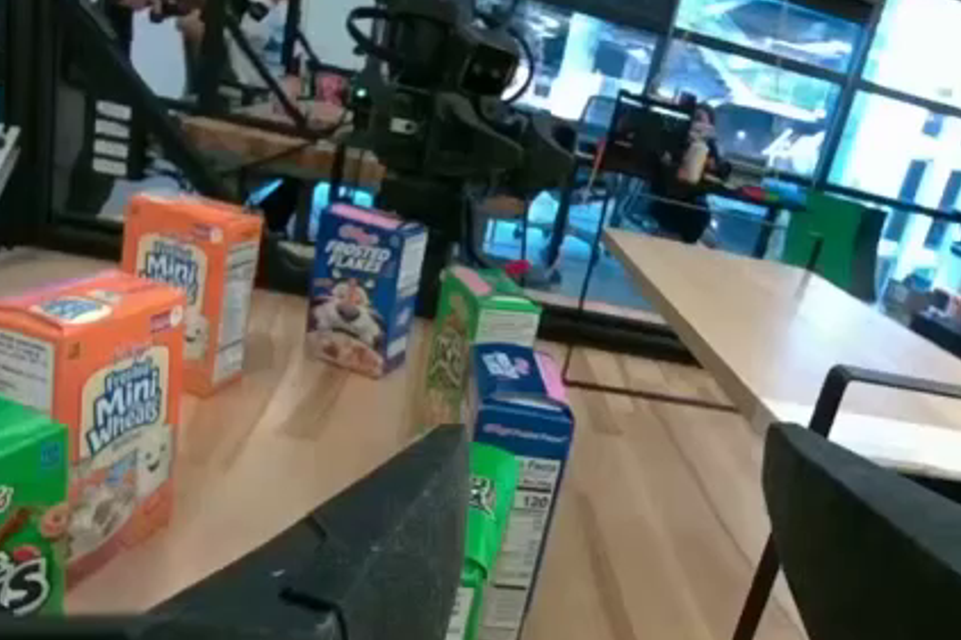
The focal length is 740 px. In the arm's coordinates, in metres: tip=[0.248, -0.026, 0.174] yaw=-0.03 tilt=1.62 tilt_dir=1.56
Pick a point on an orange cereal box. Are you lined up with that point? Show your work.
Orange cereal box: pixel (192, 238)
Where the gripper would land if lowered straight down: below the image
Gap right in the image ≈ -0.234 m
Gap up in the image ≈ 0.365 m
Image right, in the arm's axes = (cos(yaw), sin(yaw)) = (cos(-0.03), sin(-0.03)) = (1.000, -0.030)
Image up, in the arm's axes = (-sin(yaw), cos(yaw)) = (0.030, 1.000)
Move = gap right × image right + gap up × image up = -0.234 × (1.000, -0.030) + 0.365 × (0.030, 1.000) = (-0.223, 0.372) m
Goal = tip + move = (0.248, -0.026) + (-0.223, 0.372) = (0.025, 0.346) m
Distance to move = √((-0.223)² + 0.372²) = 0.434 m
Lined up (within 0.02 m)? 0.434 ≥ 0.02, so no
